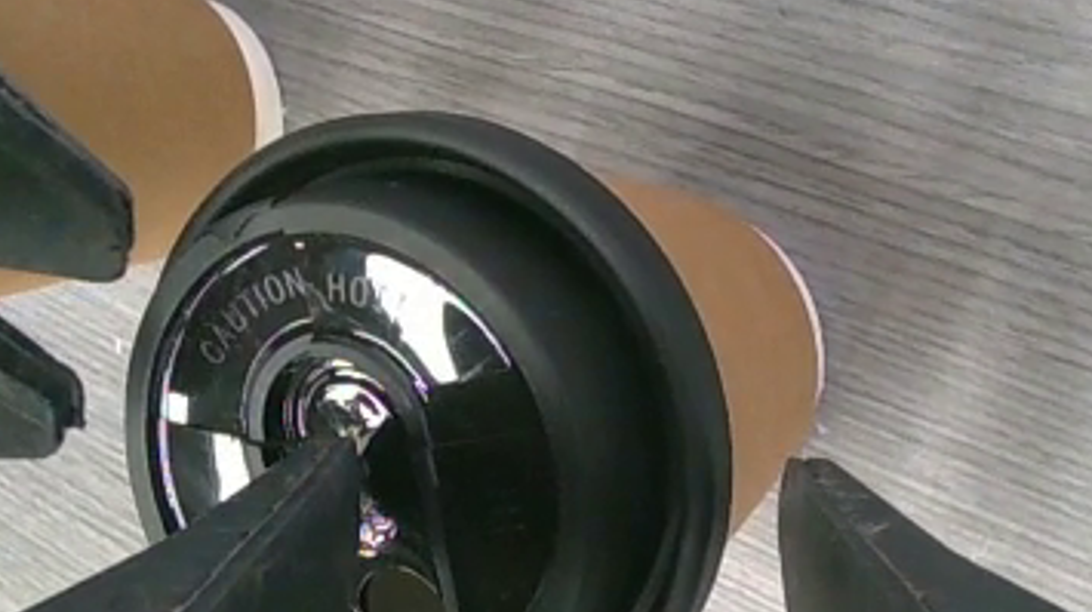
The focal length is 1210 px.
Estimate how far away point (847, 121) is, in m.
0.22
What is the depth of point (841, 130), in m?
0.22
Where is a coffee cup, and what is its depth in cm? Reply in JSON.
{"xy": [564, 361], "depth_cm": 13.5}
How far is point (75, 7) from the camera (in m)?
0.23
